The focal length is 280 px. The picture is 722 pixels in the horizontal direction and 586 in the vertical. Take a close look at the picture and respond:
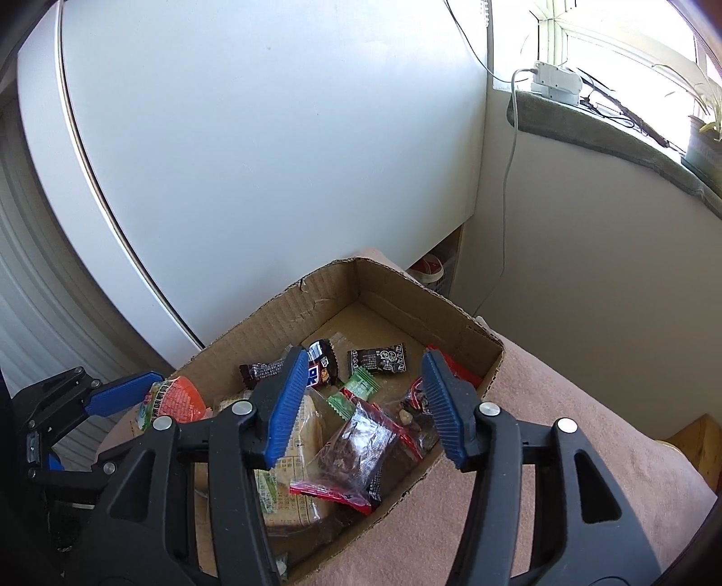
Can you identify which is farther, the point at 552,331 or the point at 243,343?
the point at 552,331

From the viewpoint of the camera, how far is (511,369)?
0.724 ft

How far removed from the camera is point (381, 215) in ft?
1.275

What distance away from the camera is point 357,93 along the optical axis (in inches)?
9.93

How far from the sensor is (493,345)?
181 mm

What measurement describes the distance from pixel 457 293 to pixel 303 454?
723 millimetres

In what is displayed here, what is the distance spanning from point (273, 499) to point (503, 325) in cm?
72.3

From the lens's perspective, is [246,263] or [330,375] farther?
[246,263]

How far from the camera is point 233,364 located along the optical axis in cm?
21.4

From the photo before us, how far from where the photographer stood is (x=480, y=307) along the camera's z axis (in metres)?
0.739

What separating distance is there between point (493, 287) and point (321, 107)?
23.93 inches

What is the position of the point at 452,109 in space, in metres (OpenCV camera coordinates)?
(0.150, -0.292, 0.378)

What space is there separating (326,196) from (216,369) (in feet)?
0.701

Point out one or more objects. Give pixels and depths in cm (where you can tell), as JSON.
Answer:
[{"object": "dark chocolate bar", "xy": [269, 370]}, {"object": "white cabinet", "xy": [271, 158], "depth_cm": 23.0}, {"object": "clear red-edged packet", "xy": [357, 451]}, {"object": "green candy packet", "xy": [354, 392]}, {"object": "pink cloth", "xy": [611, 446]}, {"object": "open cardboard box", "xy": [316, 307], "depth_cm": 26.1}]

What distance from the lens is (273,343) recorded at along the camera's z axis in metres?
0.237

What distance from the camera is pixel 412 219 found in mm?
452

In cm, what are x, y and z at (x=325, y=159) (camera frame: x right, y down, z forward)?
(-3.9, -13.4, 27.5)

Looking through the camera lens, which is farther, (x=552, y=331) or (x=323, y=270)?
(x=552, y=331)
